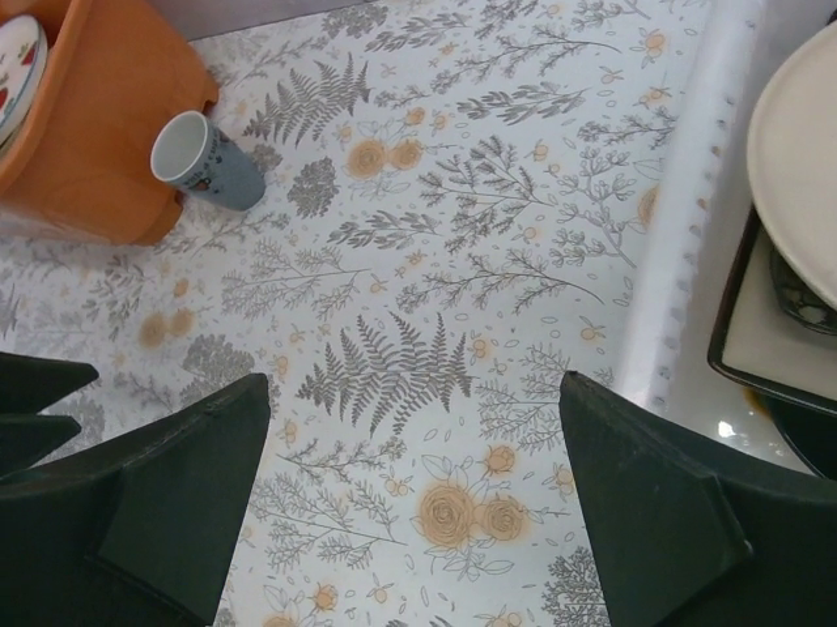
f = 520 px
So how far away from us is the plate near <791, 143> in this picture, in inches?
Roughly 9.1 in
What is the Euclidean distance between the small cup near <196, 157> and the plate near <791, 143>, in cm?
Roughly 41.6 cm
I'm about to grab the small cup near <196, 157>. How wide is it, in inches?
Roughly 2.4 in
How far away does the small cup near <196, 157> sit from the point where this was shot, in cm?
Roughly 43.4 cm
